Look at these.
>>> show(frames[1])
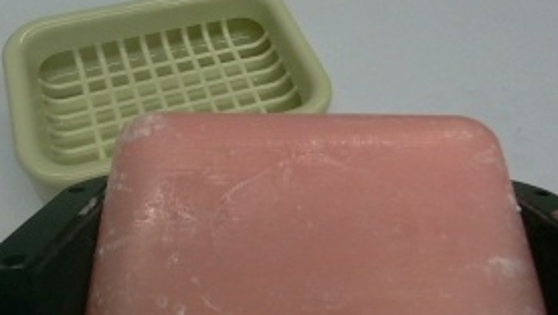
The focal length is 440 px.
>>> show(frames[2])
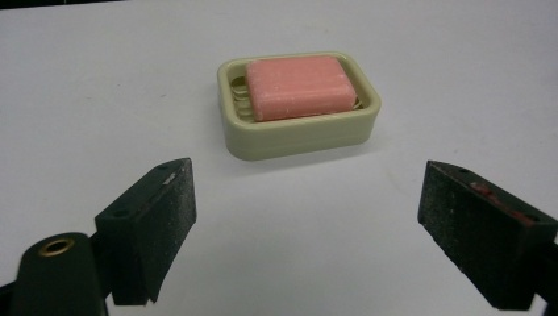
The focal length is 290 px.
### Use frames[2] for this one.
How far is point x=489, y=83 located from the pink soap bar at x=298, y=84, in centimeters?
About 24 centimetres

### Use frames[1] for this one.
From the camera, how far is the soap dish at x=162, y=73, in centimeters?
About 20 centimetres

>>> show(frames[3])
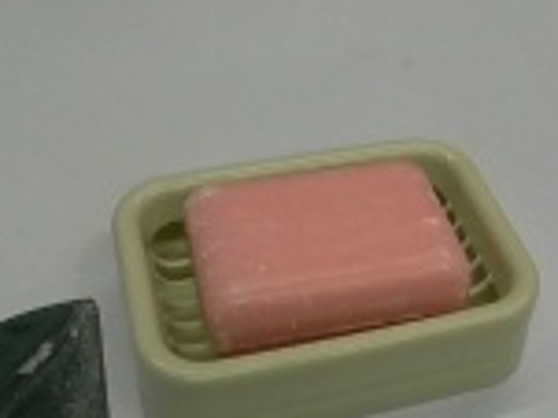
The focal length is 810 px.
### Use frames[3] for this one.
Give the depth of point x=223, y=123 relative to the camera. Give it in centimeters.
About 34 centimetres

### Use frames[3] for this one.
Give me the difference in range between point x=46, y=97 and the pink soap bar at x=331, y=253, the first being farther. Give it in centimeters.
About 13 centimetres

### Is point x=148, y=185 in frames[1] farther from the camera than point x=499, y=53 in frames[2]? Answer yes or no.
No

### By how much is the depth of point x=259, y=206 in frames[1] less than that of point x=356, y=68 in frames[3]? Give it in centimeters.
30 centimetres

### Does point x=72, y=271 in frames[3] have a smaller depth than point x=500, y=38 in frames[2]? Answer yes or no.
Yes

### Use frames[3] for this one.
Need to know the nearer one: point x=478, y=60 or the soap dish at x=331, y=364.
The soap dish at x=331, y=364

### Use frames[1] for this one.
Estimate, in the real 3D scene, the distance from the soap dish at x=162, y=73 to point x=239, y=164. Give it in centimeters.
About 14 centimetres

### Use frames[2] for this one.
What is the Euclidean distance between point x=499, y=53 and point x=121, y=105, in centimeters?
About 43 centimetres

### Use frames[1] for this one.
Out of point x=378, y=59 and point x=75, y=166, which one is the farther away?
Point x=378, y=59

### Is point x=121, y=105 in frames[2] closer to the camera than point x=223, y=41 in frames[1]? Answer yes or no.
No

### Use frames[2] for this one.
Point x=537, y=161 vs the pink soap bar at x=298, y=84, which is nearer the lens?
The pink soap bar at x=298, y=84

